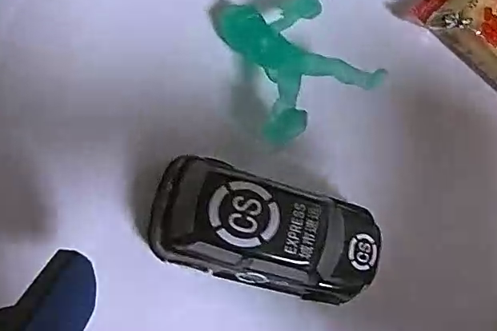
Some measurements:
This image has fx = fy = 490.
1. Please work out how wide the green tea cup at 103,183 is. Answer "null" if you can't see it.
null
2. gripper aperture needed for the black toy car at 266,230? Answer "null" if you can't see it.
0.032m
